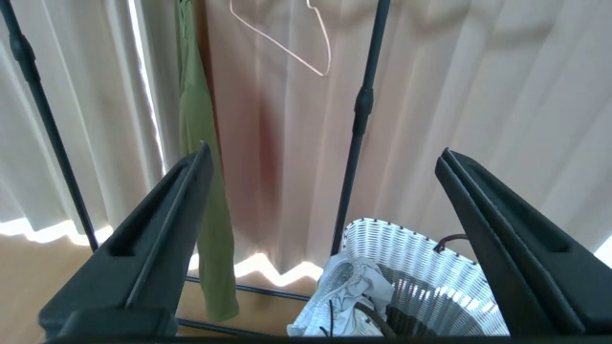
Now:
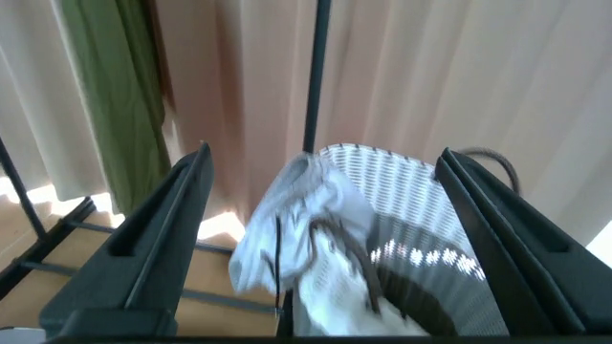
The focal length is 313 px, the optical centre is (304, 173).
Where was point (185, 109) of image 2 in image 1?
[235, 182]
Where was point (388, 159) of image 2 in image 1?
[400, 232]
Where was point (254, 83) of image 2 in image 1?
[293, 165]
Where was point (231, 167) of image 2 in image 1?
[268, 223]
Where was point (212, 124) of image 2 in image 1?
[256, 192]
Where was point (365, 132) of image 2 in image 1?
[380, 200]
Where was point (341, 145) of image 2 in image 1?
[363, 220]
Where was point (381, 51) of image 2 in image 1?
[394, 146]
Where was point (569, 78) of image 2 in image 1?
[541, 166]
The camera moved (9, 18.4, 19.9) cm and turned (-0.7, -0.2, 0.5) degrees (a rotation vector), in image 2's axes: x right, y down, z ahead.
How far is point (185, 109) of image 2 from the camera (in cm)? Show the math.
In image 1: (235, 182)
Lens distortion: small
With the camera's turn undone = (235, 182) rotated by (0.7, 0.2, -0.5) degrees = (236, 179)
Parallax in y = 179 - 109 = 70 px
Pixels from centre = 179 - 173 = 6 px
Depth = (focal length · move down - pixels from centre · move ahead) / parallax = (313 · 18.4 - 6 · 19.9) / 70 = (5759.2 - 119.4) / 70 = 5639.8 / 70 = 80.6 cm
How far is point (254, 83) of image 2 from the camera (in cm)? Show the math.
In image 1: (293, 165)
Lens distortion: small
With the camera's turn undone = (293, 165) rotated by (0.7, 0.2, -0.5) degrees = (294, 161)
Parallax in y = 161 - 83 = 78 px
Pixels from centre = 161 - 173 = -12 px
Depth = (focal length · move down - pixels from centre · move ahead) / parallax = (313 · 18.4 - (-12) · 19.9) / 78 = (5759.2 - (-238.8)) / 78 = 5998 / 78 = 76.9 cm
